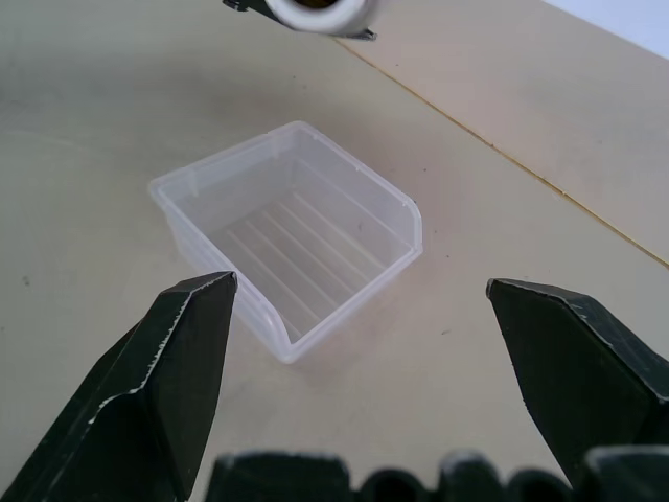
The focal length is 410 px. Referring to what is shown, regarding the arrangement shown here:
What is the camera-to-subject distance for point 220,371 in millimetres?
91

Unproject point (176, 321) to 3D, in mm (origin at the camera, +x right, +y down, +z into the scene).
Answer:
(-25, 13, 68)

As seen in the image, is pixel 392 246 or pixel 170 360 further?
pixel 392 246

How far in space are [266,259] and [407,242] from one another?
0.086 m

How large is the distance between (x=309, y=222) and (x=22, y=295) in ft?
0.520

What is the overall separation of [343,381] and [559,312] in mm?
142

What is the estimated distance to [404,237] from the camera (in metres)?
0.256

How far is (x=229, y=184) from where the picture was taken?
234 mm

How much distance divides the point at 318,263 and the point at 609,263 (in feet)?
0.679

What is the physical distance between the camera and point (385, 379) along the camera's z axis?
8.06 inches

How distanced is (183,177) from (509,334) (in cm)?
16.9

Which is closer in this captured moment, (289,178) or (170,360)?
(170,360)

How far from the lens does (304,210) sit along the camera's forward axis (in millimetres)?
269

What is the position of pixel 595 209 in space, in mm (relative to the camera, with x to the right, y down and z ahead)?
(209, -28, 322)

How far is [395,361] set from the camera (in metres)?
0.212

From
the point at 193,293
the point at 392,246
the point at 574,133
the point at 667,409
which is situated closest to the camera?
the point at 667,409

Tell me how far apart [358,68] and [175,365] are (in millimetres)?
398

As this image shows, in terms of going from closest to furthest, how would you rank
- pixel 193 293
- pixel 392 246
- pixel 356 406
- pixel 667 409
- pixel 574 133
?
pixel 667 409, pixel 193 293, pixel 356 406, pixel 392 246, pixel 574 133

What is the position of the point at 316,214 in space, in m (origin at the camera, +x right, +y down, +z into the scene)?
(-0.008, -0.020, 0.268)

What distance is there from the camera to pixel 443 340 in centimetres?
22.4

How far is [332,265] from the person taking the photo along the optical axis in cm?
24.5

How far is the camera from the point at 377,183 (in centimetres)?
24.9

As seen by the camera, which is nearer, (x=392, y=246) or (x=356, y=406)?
(x=356, y=406)
